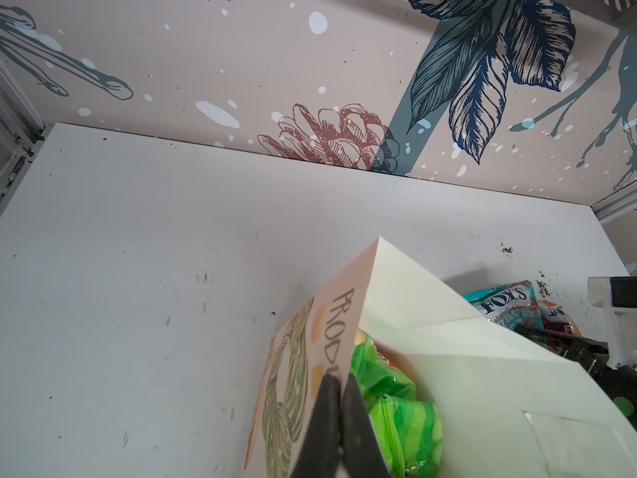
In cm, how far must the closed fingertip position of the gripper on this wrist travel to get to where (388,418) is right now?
14.9

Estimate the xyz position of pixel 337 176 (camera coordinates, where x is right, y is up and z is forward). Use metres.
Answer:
(0.036, 0.108, 0.495)

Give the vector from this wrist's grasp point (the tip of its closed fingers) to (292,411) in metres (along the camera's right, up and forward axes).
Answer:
(-0.017, -0.022, 0.026)

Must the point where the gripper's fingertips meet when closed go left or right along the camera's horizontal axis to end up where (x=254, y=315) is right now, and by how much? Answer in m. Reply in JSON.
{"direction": "left", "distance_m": 0.088}

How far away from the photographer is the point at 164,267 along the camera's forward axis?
36.2 cm

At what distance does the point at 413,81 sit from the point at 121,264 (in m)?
0.466

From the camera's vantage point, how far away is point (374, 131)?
465 millimetres

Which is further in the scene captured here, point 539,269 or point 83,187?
point 539,269

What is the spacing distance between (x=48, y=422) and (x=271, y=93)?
1.416 ft

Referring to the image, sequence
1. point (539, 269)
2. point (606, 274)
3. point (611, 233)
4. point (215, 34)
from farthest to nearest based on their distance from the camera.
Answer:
point (611, 233) > point (606, 274) > point (539, 269) > point (215, 34)

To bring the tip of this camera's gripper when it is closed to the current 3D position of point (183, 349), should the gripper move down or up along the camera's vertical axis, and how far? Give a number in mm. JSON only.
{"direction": "down", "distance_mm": 71}

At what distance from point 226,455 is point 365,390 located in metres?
0.184

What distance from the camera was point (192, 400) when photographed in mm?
307

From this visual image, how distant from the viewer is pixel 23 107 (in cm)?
40.7

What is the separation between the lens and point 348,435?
6.9 centimetres

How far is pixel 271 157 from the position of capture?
480 mm

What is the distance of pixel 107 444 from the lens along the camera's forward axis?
11.01 inches

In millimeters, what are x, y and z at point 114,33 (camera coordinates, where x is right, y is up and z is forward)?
(-246, 233, 340)

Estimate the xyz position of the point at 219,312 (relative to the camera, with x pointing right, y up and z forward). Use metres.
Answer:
(-0.122, -0.087, 0.352)

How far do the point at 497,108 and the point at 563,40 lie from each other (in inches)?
4.26

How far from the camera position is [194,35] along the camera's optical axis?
1.121 feet

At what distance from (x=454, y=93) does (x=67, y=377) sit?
1.965ft

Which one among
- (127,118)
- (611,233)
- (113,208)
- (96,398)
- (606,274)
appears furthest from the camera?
(611,233)

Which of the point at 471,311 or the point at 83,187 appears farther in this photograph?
the point at 83,187

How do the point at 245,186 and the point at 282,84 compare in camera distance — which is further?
the point at 245,186

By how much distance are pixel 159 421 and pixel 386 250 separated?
0.312m

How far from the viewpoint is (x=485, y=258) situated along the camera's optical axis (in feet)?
1.598
